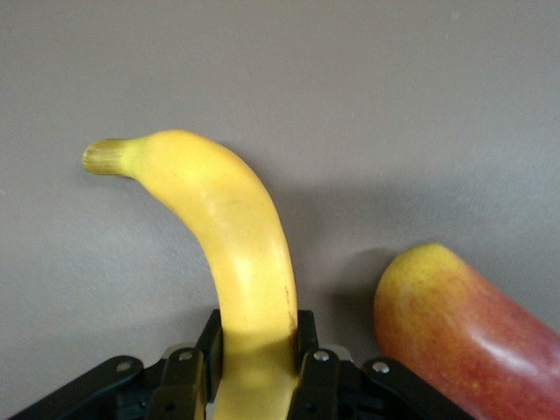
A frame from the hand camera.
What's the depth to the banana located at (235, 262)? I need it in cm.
13.4cm or so.
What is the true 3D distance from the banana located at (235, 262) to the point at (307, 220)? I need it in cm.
Roughly 6.5cm in a straight line.
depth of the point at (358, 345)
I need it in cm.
The camera is 18.4cm from the point at (358, 345).
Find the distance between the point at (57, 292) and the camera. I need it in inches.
It's roughly 7.3in from the lens.
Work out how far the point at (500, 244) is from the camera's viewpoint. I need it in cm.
18.9cm, roughly.
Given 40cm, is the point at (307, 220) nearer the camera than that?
yes
